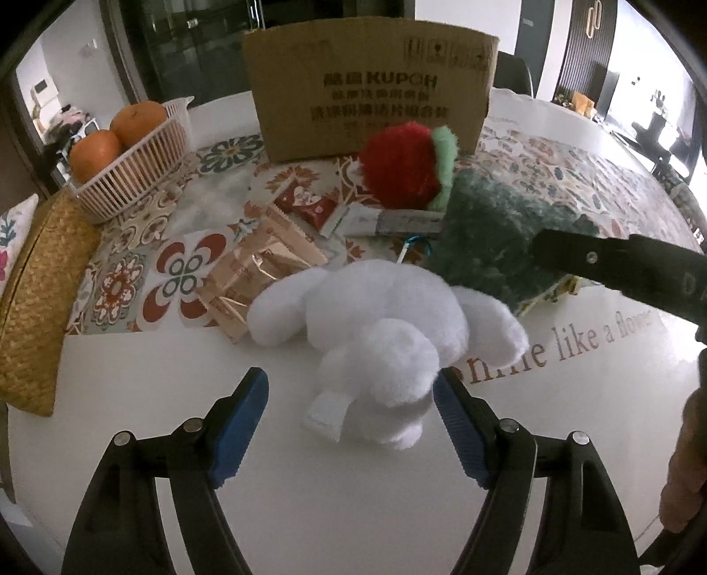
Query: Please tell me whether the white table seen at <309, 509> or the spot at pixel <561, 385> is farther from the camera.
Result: spot at pixel <561, 385>
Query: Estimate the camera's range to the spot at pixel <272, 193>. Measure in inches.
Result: 9.4
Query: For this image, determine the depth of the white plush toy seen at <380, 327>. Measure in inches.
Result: 3.9
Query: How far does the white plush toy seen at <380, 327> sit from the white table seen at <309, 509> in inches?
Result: 4.3
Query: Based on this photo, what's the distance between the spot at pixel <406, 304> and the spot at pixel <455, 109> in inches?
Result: 8.9
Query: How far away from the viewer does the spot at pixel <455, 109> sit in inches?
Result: 8.1
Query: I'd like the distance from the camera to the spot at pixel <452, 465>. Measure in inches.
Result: 4.9
